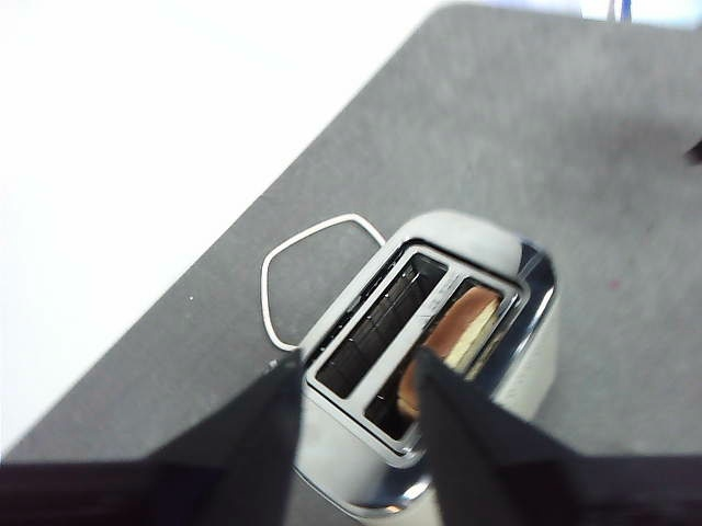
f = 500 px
Input: How far into the scene is the toaster at (517, 330), counting from the camera in cm?
Output: 37 cm.
Input: If I drew a straight line from the spot at (291, 121) to the toaster at (517, 330), how long would it be in cm?
Output: 55 cm.
Input: Note to self: check how much farther the spot at (344, 115) is from the camera than the spot at (600, 278). In cm, please.
Output: 30 cm.
Input: Tell me if the spot at (661, 166) is nearer to the camera than 25 cm. Write 1 for yes and 0 for no.
Output: 0
Input: Depth reading at the spot at (454, 259) in cm?
Output: 43 cm.
Input: Is it the case that the spot at (291, 121) lies farther from the camera than the spot at (409, 306)? Write 1 for yes and 0 for no.
Output: 1
